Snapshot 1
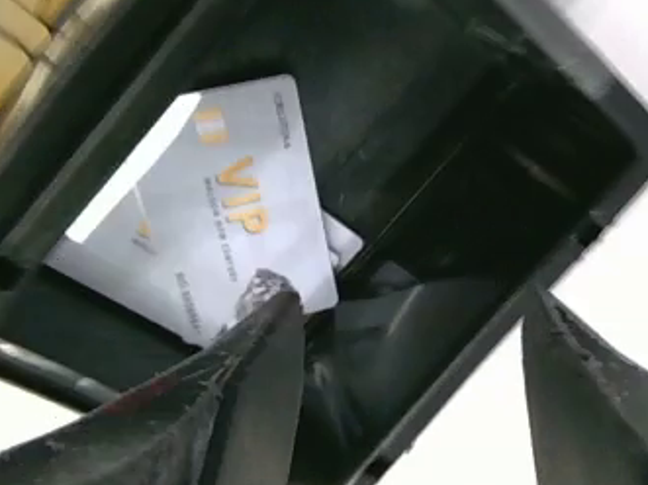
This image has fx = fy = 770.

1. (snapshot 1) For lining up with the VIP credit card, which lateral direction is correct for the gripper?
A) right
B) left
B)
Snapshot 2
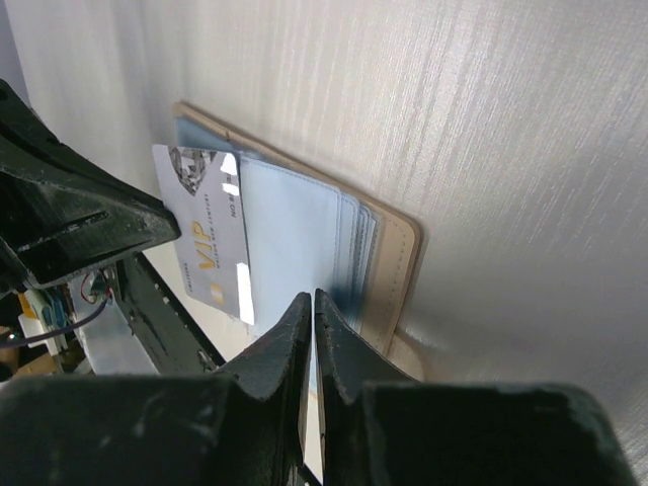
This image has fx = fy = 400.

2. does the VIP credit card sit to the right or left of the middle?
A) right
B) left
B)
